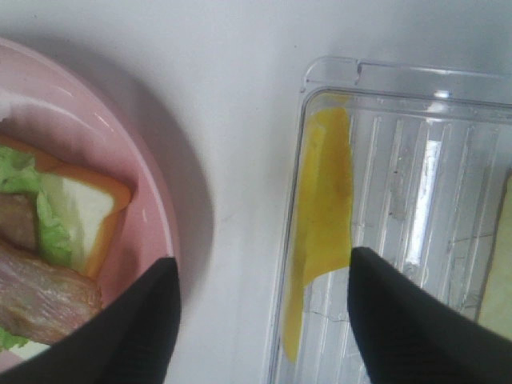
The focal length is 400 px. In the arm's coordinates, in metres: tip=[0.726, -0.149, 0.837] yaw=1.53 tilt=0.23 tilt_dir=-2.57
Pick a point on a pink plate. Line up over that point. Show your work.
Pink plate: pixel (61, 116)
Where the gripper would land: (275, 210)
Error right in the picture ≈ -0.106 m
Error up in the picture ≈ 0.047 m
Picture right, in the arm's axes = (cos(yaw), sin(yaw)) = (cos(1.53), sin(1.53)) = (0.041, 0.999)
Picture up, in the arm's axes = (-sin(yaw), cos(yaw)) = (-0.999, 0.041)
Move = error right × picture right + error up × picture up = -0.106 × (0.041, 0.999) + 0.047 × (-0.999, 0.041) = (-0.051, -0.104) m
Target = tip + move = (0.726, -0.149) + (-0.051, -0.104) = (0.675, -0.253) m
Distance to move = √((-0.051)² + (-0.104)²) = 0.116 m
Lined up already (within 0.02 m)? 0.116 ≥ 0.02, so no
